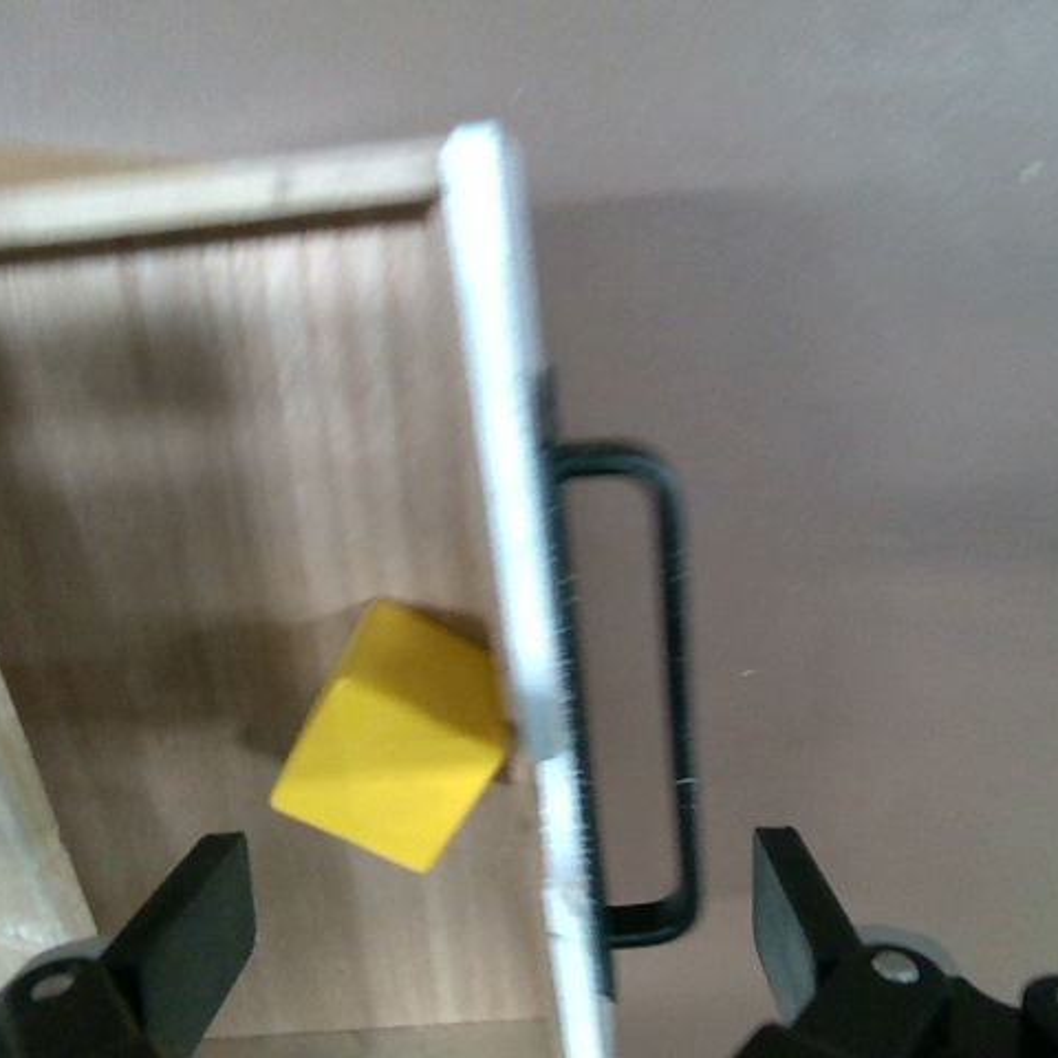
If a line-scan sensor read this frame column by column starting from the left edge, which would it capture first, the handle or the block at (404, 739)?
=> the block
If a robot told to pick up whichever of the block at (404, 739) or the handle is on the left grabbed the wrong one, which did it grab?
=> the handle
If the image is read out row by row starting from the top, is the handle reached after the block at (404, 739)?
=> yes
